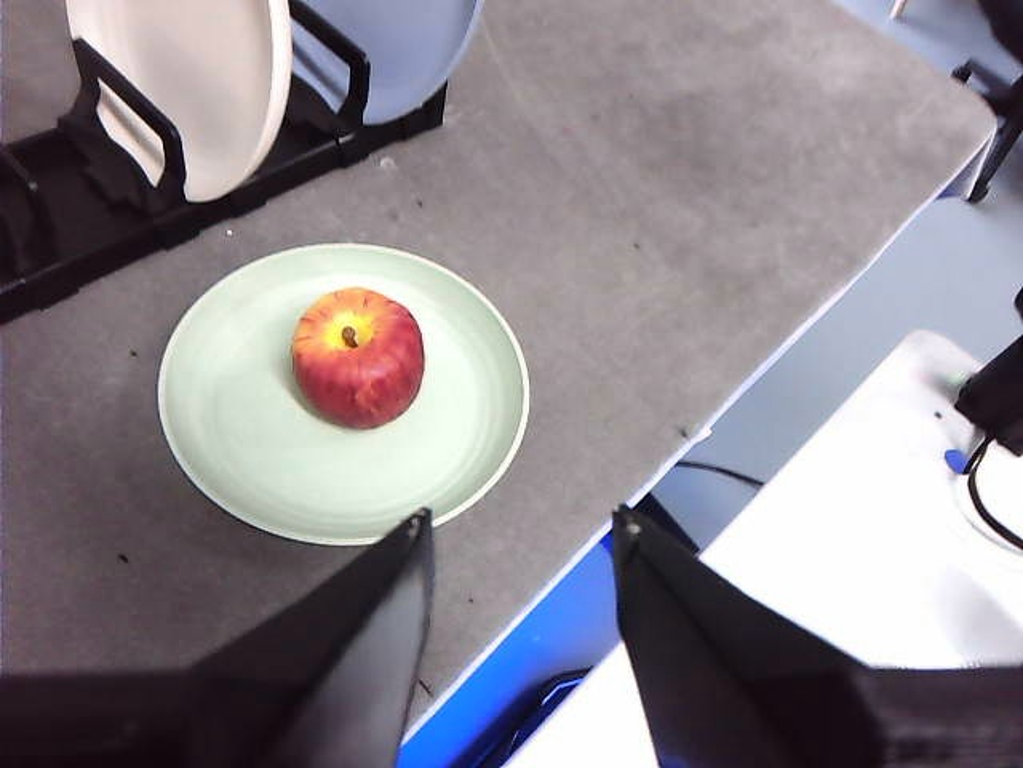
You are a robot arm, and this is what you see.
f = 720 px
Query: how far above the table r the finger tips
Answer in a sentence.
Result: The drop is 25.0cm.
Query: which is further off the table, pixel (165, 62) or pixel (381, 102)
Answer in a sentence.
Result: It's pixel (165, 62).
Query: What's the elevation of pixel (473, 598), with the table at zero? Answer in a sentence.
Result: Its height is 0.0cm.
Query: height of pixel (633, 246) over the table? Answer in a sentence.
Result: It's 0.0cm up.
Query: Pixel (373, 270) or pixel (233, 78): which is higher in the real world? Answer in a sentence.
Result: It's pixel (233, 78).
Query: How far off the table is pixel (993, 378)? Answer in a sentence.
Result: It's 3.5cm up.
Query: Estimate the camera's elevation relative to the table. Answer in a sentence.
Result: The camera is at 37.4cm.
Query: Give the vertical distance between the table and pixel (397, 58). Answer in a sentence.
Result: Its height is 6.1cm.
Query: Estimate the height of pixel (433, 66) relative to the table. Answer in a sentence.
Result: It's 7.1cm up.
